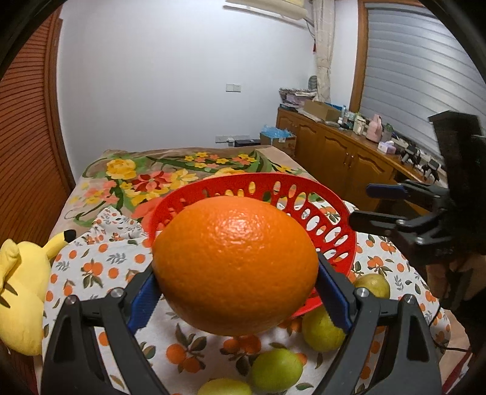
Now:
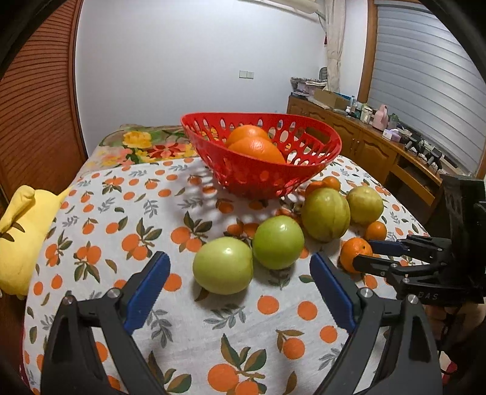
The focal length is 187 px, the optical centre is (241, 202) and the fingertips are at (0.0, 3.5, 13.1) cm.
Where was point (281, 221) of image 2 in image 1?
[281, 359]
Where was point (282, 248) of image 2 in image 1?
[281, 382]
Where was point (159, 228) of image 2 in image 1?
[152, 345]
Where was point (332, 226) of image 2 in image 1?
[332, 347]
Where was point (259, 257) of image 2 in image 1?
[258, 387]
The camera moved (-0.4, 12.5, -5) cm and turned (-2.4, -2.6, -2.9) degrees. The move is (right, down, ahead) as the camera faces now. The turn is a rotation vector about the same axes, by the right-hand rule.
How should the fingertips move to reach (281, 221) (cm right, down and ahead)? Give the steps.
Same point in image 1: (281, 359)
Lens distortion: too large to triangulate
Estimated depth ≈ 17.5 cm
Right of the camera = (x − centre x) × depth ÷ focal length = (281 − 241) × 17.5 ÷ 187 = 3.7 cm
Down from the camera = (y − centre y) × depth ÷ focal length = (221 − 202) × 17.5 ÷ 187 = 1.8 cm
From the fingertips = (right, down, depth) − fingertips = (3.7, 1.8, 17.5) − (0.0, 3.5, 13.1) = (3.7, -1.7, 4.4) cm
If I closed now, would that point be between the fingertips? no
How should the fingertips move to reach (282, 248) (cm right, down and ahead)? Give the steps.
Same point in image 1: (281, 382)
Lens distortion: too large to triangulate
Estimated depth ≈ 16.2 cm
Right of the camera = (x − centre x) × depth ÷ focal length = (282 − 241) × 16.2 ÷ 187 = 3.6 cm
Down from the camera = (y − centre y) × depth ÷ focal length = (248 − 202) × 16.2 ÷ 187 = 4.0 cm
From the fingertips = (right, down, depth) − fingertips = (3.6, 4.0, 16.2) − (0.0, 3.5, 13.1) = (3.6, 0.5, 3.1) cm
If I closed now, would that point be between the fingertips? no
